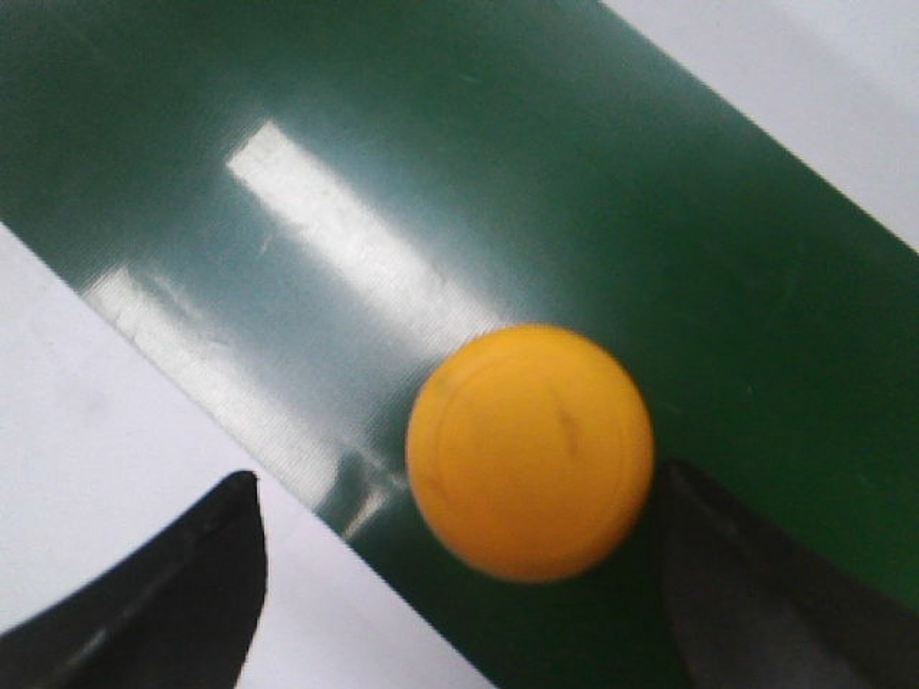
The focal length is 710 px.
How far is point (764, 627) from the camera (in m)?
0.080
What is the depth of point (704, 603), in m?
0.096
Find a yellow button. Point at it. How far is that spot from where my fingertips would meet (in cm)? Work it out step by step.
Where the fingertips would meet: at (473, 521), depth ≈ 11.7 cm
Yellow button: at (532, 444), depth ≈ 11.3 cm
Ahead = object depth − fingertip depth = 11.3 − 11.7 = -0.4 cm
Right of the fingertips ≈ 0.9 cm
Down from the fingertips ≈ -1.3 cm
Straight-line distance = √(ahead² + right² + down²) = √((-0.4)² + 0.9² + (-1.3)²) = 1.6 cm
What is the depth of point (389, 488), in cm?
18.2
